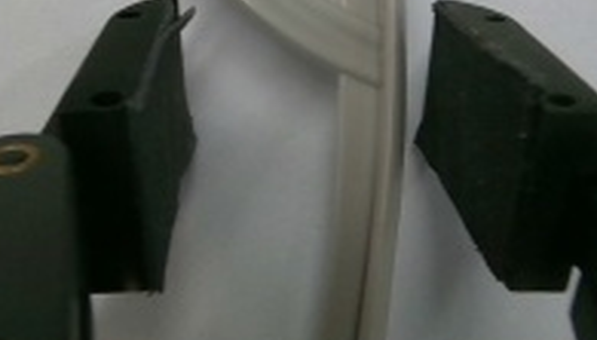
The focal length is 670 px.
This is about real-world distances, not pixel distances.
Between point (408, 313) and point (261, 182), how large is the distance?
0.03m

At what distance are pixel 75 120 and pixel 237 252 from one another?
3.9 centimetres

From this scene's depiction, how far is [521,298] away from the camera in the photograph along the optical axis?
4.09 inches

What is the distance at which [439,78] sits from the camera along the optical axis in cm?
9.0

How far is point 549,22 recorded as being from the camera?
0.11 m

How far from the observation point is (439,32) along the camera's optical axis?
8.9cm

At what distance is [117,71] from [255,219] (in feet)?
0.12

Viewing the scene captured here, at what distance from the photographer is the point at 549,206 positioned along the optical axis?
0.07 metres

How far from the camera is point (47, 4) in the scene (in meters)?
0.10

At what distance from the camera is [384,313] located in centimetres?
10.0

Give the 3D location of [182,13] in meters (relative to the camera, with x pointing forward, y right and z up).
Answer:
(0.103, -0.019, 0.025)

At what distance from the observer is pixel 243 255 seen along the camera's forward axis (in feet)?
0.33

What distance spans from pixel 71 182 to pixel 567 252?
0.05 m

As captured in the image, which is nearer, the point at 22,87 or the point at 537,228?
the point at 537,228

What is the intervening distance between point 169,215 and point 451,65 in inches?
1.60

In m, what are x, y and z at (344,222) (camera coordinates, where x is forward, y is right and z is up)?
(0.101, 0.007, -0.008)

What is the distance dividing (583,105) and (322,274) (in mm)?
47

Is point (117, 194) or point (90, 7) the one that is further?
point (90, 7)

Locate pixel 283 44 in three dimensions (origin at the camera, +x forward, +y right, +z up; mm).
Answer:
(104, -3, 20)

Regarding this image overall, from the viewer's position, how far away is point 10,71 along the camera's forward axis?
3.88 inches

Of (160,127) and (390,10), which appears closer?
(160,127)
